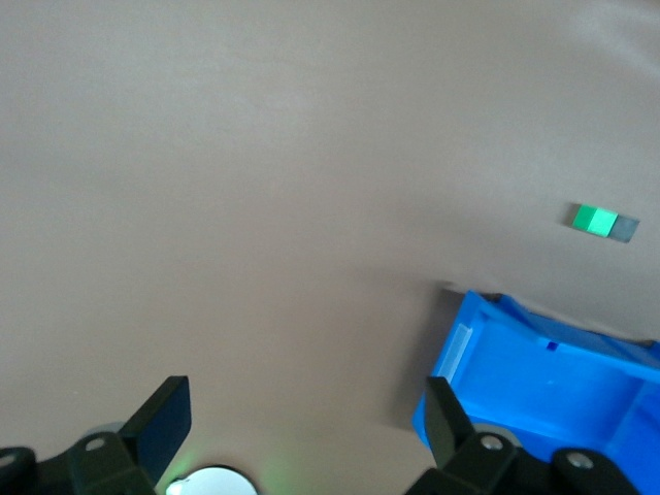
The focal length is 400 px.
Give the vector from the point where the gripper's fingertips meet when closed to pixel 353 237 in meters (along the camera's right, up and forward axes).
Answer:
(0.041, 0.084, 0.446)

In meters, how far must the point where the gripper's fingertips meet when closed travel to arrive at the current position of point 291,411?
0.573

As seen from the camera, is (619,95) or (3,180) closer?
(619,95)

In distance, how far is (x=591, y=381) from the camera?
65.9cm

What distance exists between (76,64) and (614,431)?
1.028 meters

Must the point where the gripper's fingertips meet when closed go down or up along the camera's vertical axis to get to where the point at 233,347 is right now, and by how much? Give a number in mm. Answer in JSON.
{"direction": "down", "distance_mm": 95}

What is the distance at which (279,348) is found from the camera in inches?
26.02

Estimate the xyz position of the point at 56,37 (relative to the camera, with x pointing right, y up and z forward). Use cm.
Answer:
(-38.3, 29.7, 54.9)

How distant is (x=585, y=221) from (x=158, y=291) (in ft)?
2.169

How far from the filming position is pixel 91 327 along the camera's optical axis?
66.0cm

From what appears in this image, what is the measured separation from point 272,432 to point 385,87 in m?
0.596

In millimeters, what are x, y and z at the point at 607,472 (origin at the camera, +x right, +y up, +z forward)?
(64, -52, 93)

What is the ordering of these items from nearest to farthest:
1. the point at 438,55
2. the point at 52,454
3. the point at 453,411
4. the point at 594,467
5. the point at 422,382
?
the point at 594,467 → the point at 453,411 → the point at 438,55 → the point at 422,382 → the point at 52,454

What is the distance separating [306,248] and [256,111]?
0.211 meters

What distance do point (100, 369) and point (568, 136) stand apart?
2.720 feet

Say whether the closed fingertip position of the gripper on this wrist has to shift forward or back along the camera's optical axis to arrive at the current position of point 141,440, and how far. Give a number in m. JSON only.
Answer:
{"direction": "back", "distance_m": 0.049}

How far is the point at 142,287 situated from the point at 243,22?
0.424m

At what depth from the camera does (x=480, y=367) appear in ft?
2.154

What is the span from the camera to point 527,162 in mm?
575

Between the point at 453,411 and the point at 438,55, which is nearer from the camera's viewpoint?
the point at 453,411

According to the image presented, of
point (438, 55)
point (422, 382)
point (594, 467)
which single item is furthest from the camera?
point (422, 382)

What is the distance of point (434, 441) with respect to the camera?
13.5 centimetres

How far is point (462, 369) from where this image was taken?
586mm

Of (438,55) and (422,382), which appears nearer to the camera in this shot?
(438,55)

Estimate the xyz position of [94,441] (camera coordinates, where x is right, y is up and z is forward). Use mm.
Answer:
(-64, -51, 106)

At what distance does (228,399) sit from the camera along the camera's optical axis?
2.258ft

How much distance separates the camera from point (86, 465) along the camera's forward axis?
9.8 cm
